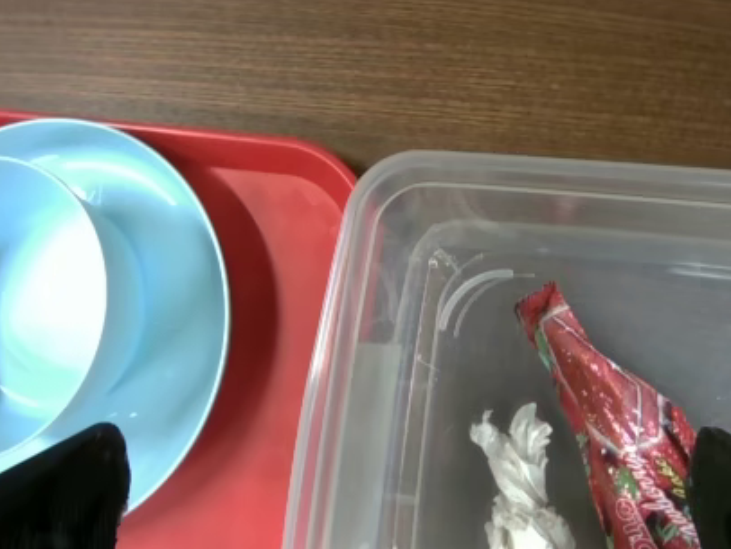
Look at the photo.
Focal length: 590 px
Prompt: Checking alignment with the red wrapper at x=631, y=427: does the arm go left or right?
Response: right

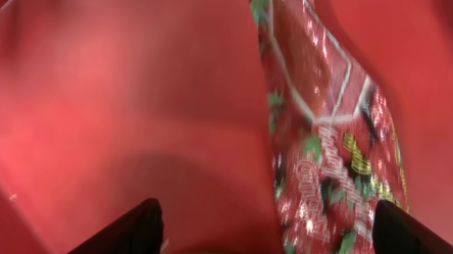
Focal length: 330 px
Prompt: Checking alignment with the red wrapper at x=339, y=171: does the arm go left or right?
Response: right

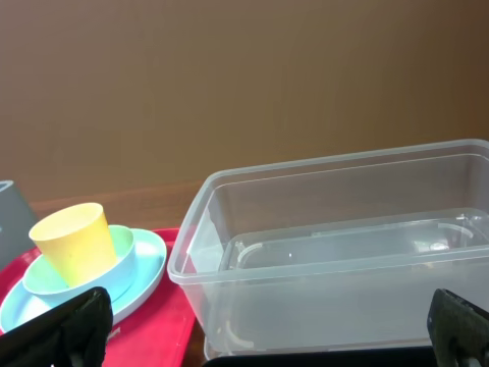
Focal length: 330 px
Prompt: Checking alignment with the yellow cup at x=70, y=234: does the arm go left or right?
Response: left

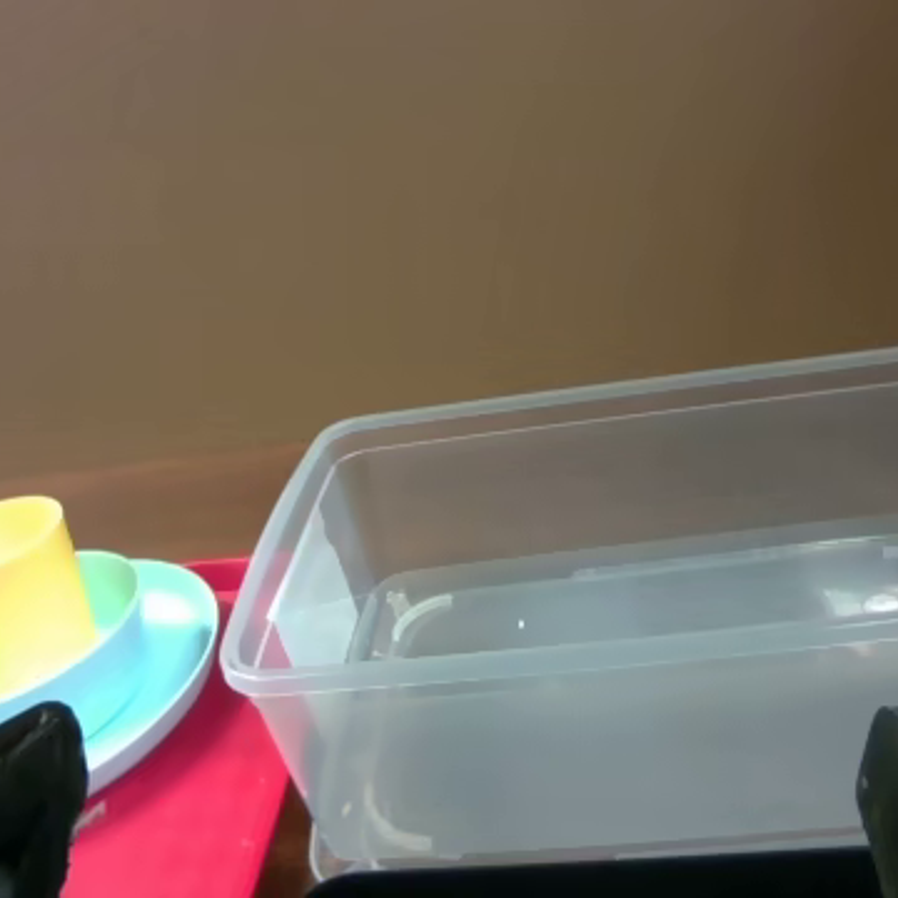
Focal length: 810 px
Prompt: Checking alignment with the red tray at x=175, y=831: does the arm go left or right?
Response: left

